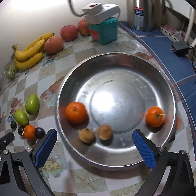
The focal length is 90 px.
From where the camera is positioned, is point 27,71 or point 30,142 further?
point 27,71

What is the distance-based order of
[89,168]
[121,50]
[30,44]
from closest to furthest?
[89,168], [121,50], [30,44]

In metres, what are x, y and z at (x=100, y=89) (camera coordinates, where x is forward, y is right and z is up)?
(0.198, 0.006, 0.019)

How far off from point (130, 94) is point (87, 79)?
9.9cm

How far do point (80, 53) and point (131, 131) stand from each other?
25.2 centimetres

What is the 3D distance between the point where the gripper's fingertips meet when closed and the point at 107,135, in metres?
0.028

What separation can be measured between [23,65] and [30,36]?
16.4cm

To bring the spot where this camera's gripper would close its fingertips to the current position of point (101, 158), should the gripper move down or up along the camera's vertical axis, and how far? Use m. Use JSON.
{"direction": "down", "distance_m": 0.052}

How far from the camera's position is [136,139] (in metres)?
0.094

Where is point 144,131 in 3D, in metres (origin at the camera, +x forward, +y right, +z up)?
(0.148, 0.086, -0.061)

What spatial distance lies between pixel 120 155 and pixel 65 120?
116mm

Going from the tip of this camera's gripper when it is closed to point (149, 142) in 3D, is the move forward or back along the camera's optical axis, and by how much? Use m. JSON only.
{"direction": "back", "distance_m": 0.053}

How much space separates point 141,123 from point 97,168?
11.8 cm

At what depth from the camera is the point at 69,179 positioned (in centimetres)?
12.4

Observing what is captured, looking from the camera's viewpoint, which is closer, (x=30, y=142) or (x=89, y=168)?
(x=89, y=168)

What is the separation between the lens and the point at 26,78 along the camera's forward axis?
0.860 ft

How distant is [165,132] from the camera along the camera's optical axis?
11.9 centimetres

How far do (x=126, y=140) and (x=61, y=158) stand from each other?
133 mm

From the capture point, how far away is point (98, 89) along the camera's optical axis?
0.651 ft

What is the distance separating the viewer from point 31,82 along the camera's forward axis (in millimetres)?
246

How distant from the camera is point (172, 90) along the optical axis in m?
0.137

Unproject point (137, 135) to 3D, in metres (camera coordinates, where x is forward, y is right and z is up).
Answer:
(0.092, 0.046, -0.041)

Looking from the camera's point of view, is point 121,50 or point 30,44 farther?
point 30,44

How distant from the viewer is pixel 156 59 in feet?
0.701

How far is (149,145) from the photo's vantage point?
7.0 cm

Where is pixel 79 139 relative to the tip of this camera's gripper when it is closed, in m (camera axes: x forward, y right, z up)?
(0.023, -0.028, -0.030)

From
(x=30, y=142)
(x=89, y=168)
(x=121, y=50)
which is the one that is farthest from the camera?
(x=121, y=50)
